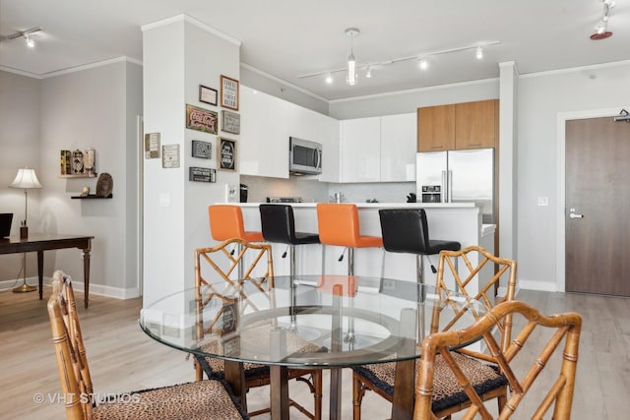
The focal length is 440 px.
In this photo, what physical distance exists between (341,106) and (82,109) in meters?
3.58

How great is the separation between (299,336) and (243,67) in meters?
4.21

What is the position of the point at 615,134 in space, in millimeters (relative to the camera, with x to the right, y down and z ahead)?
(3409, -859, 4988)

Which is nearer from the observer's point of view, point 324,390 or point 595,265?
point 324,390

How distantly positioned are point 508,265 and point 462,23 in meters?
2.75

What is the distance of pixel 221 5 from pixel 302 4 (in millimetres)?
651

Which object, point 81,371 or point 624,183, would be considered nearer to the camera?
point 81,371

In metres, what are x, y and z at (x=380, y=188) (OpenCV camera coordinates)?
(0.97, -0.32, 6.53)

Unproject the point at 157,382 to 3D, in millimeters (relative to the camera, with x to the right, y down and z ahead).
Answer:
(-924, 1014, 2590)

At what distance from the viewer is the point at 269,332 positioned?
4.85 feet

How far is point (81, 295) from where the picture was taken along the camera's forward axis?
5.01m

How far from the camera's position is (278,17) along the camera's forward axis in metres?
3.77

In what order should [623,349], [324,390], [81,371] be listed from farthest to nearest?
[623,349]
[324,390]
[81,371]

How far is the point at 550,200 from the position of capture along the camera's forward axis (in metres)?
5.28

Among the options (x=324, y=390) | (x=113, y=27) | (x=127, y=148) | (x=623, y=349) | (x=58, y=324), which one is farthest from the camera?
(x=127, y=148)

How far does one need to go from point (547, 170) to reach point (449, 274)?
2829 mm

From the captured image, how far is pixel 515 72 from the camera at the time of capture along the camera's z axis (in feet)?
17.0

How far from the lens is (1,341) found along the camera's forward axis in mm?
3336

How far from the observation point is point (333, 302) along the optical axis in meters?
1.98

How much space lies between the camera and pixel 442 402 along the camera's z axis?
1.36 metres

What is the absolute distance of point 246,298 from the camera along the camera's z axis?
2020 mm

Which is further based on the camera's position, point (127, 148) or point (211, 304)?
point (127, 148)

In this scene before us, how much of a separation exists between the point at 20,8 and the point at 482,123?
15.5 ft
